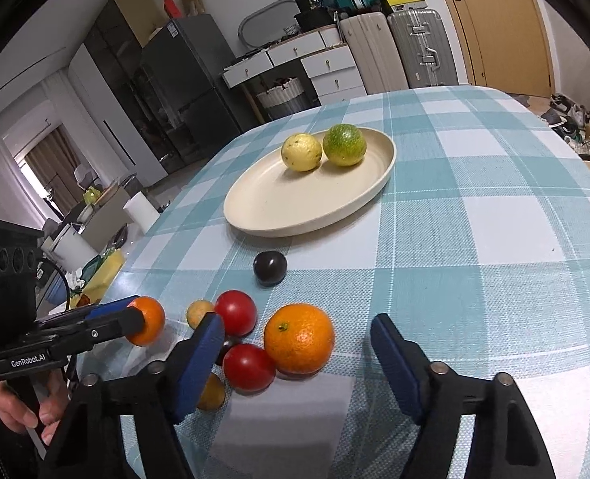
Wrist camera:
* **depth to the spot at pixel (150,99):** 1943 mm
* **farthest of the spot at pixel (158,196) and the spot at pixel (479,363):** the spot at pixel (158,196)
* **the spot at pixel (445,316) camera distance:** 119 mm
